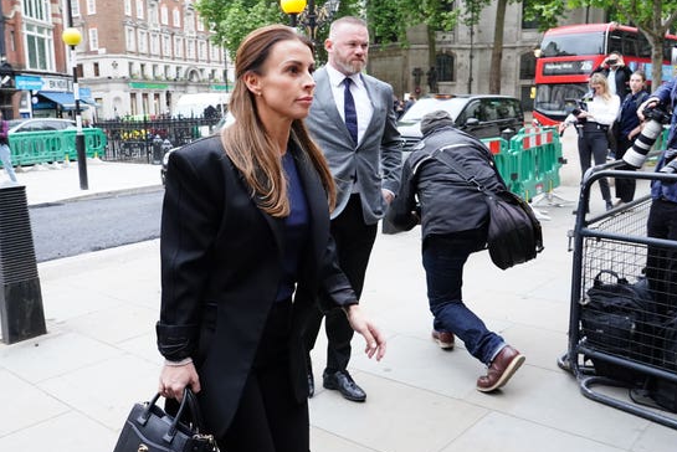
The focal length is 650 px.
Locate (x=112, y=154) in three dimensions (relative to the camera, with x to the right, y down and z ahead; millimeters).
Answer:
(-8446, -2667, 24743)

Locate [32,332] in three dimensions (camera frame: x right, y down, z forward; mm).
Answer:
(-2300, 801, 4979)

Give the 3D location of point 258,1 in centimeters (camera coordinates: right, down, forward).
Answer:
(-461, -1301, 3833)

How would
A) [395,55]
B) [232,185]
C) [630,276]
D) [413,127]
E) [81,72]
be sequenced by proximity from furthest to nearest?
1. [81,72]
2. [395,55]
3. [413,127]
4. [630,276]
5. [232,185]

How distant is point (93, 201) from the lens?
14.0 metres

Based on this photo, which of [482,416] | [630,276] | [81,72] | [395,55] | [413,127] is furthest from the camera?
[81,72]

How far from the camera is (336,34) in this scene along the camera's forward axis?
3.70 metres

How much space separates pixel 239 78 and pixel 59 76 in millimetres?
48315

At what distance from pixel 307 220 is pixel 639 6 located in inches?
744

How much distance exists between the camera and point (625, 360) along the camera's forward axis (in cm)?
372

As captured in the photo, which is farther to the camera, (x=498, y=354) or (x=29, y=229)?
(x=29, y=229)

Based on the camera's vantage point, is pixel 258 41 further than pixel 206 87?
No

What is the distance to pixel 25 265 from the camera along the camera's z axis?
4945mm

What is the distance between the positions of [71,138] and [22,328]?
1831cm

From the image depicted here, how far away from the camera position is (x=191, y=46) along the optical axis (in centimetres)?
7742

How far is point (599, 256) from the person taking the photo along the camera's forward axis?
409 cm

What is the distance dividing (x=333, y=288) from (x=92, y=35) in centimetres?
7190

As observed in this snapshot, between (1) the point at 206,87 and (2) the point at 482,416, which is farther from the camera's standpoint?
(1) the point at 206,87

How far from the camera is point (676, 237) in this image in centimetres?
381

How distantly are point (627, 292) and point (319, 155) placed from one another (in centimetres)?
249

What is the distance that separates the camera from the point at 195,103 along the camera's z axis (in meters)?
40.7

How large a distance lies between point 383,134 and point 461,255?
0.89 m

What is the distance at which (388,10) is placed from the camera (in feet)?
134
